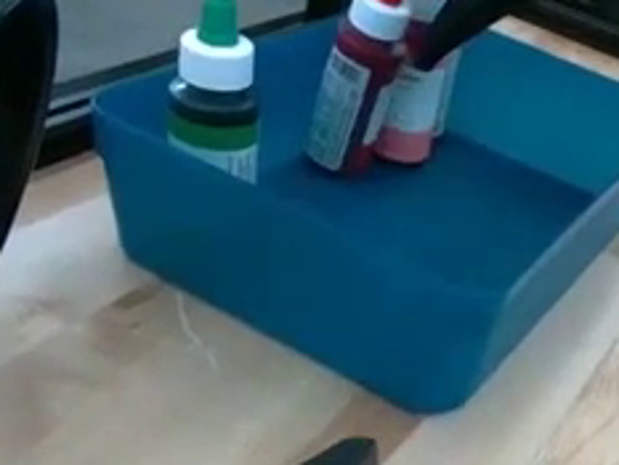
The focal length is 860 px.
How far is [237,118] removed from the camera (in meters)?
0.358

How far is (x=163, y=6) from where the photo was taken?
10.505 feet

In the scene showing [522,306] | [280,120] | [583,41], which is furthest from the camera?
[583,41]

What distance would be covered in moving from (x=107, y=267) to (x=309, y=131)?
0.147 meters

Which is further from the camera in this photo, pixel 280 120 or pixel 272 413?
pixel 280 120

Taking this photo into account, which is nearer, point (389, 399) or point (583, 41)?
point (389, 399)

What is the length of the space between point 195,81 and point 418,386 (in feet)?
0.470

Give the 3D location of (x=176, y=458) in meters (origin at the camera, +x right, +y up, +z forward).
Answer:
(-0.044, -0.077, 0.302)

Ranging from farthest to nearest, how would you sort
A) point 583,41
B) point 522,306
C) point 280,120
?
point 583,41 > point 280,120 > point 522,306

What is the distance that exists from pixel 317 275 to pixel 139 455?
0.087 m

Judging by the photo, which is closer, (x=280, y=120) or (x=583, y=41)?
(x=280, y=120)

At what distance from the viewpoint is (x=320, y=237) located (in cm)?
31.6

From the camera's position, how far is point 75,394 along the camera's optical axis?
325 mm

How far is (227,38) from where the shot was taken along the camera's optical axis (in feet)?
1.143

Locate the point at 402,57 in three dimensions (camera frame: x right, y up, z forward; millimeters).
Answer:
(49, 90, 456)

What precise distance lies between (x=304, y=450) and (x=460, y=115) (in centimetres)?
28.9

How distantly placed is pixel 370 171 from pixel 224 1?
0.549 ft

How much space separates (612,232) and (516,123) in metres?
0.114

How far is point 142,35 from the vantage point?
2.956 m

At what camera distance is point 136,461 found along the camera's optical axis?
0.985ft

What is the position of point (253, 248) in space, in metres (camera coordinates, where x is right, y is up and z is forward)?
(-0.019, -0.007, 0.340)

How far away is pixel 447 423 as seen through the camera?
32.7 centimetres

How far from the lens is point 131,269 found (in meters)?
0.390
